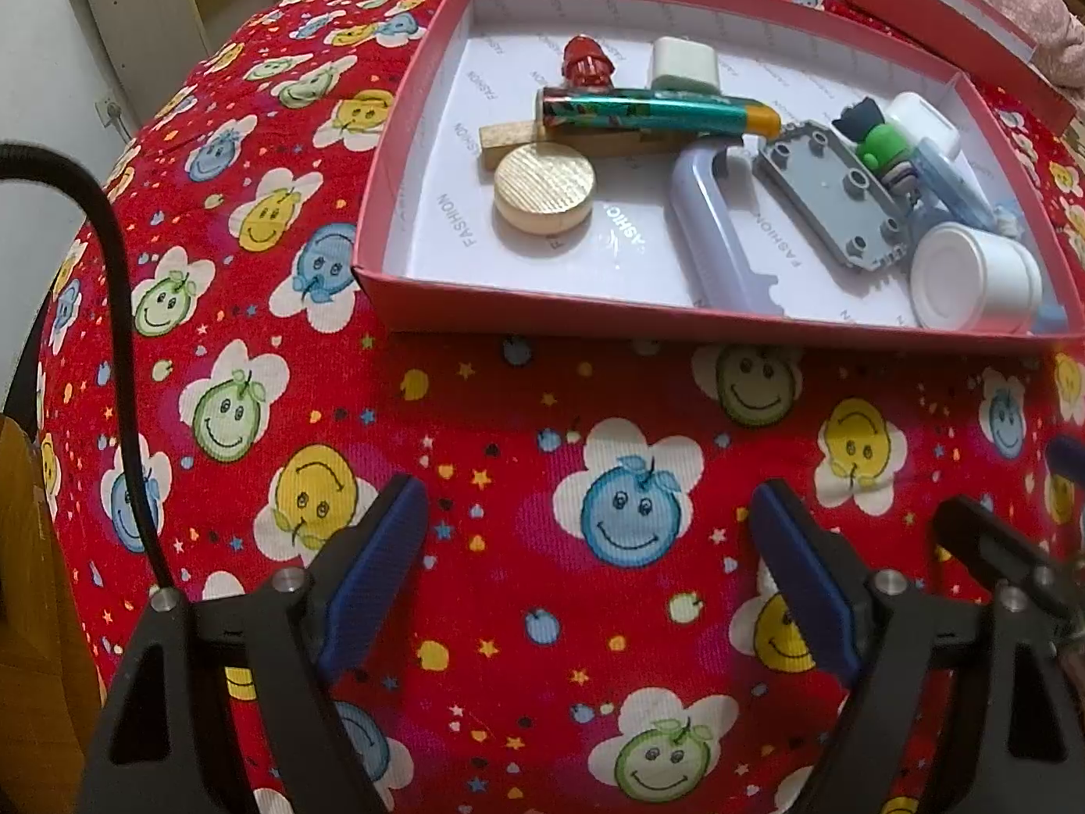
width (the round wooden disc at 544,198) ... 3.0 centimetres
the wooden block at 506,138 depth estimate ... 14.1 centimetres
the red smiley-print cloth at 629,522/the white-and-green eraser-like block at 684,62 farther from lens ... the white-and-green eraser-like block
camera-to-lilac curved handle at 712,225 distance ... 12.9 centimetres
